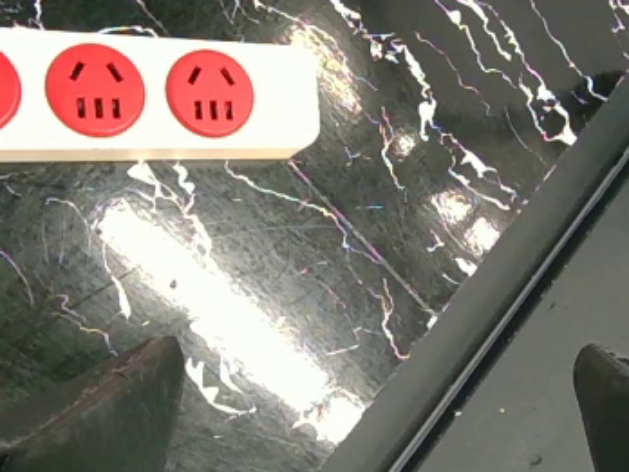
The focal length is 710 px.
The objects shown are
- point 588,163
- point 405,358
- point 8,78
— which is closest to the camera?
point 8,78

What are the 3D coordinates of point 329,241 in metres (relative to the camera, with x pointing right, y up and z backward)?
(0.008, -0.003, -0.350)

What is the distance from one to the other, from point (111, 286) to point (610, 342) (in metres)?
0.283

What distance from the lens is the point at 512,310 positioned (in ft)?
1.297

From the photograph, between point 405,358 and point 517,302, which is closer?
point 405,358

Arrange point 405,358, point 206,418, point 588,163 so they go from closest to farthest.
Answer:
point 206,418 → point 405,358 → point 588,163

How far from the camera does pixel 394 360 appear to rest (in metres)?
0.359

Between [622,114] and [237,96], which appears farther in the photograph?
[622,114]

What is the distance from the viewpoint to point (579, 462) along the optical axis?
1.280ft

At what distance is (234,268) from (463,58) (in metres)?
0.171

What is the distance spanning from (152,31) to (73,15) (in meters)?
0.033

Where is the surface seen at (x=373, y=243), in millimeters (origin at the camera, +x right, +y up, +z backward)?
(30, -4, -358)

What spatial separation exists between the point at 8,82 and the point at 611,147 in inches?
13.25

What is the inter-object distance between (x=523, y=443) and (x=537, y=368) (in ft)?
0.142

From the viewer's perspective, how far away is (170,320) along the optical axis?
321 millimetres

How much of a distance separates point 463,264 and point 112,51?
20.2cm

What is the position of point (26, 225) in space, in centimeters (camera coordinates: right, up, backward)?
(-11.8, 0.4, -30.4)

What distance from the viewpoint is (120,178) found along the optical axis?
318 millimetres

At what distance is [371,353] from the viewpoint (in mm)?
354

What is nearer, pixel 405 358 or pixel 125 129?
pixel 125 129

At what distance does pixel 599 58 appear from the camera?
0.419 meters

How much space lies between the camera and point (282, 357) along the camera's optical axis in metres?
0.338

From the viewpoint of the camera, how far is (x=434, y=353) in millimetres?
371
